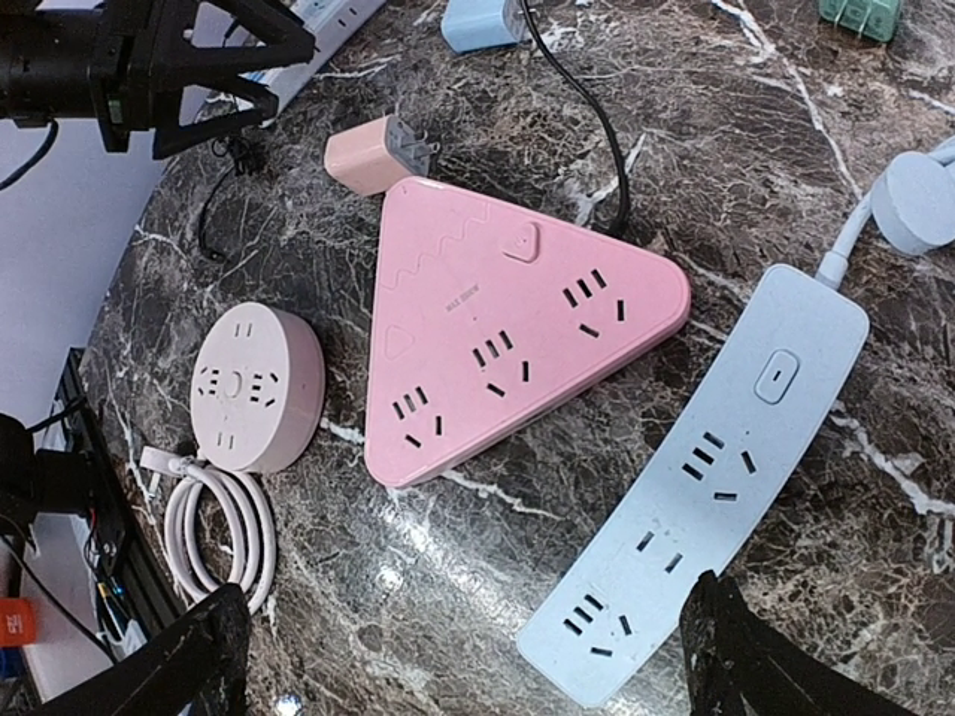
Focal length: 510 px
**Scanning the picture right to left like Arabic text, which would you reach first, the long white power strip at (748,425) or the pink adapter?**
The long white power strip

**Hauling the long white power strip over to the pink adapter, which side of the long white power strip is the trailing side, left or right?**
Right

